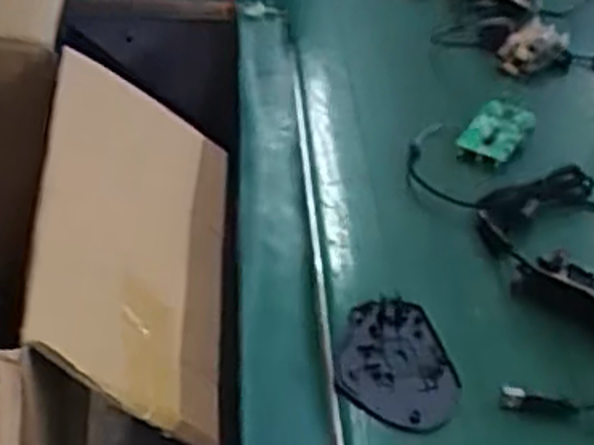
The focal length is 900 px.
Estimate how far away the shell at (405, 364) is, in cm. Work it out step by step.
Opposite edges: (397, 296), (397, 428)
Actual size ≈ 8.4 cm
Size in the image = 428 - 296 = 132 px
Depth = focal length · actual size / size in the image = 900 · 8.4 / 132 = 57.3 cm
